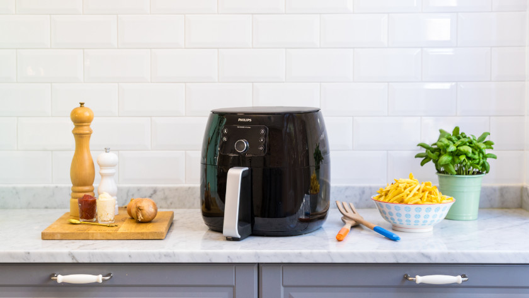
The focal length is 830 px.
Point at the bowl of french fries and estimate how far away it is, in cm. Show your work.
Position in the image: (412, 205)
Opposite edges: (371, 198), (449, 209)
Apparent size = sqrt((449 - 371)^2 + (209 - 198)^2) = 79 px
True size ≈ 19.7 cm
Depth = focal length * true size / apparent size = 830 * 19.7 / 79 = 207.0 cm
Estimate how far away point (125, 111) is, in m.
2.396
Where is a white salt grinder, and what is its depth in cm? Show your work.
Position in the image: (108, 174)
Opposite edges: (106, 148), (116, 214)
Apparent size = sqrt((116 - 106)^2 + (214 - 148)^2) = 67 px
True size ≈ 17.9 cm
Depth = focal length * true size / apparent size = 830 * 17.9 / 67 = 221.7 cm
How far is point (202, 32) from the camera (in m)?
2.380
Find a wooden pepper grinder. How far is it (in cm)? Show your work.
Position in the image: (81, 157)
Opposite edges: (77, 215), (84, 103)
Apparent size = sqrt((84 - 77)^2 + (215 - 103)^2) = 112 px
True size ≈ 29.9 cm
Depth = focal length * true size / apparent size = 830 * 29.9 / 112 = 221.6 cm
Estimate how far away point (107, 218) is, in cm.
209.4
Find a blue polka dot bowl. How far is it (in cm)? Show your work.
Position in the image: (412, 215)
Opposite edges: (380, 214), (446, 215)
Apparent size = sqrt((446 - 380)^2 + (215 - 214)^2) = 66 px
True size ≈ 16.2 cm
Depth = focal length * true size / apparent size = 830 * 16.2 / 66 = 203.7 cm
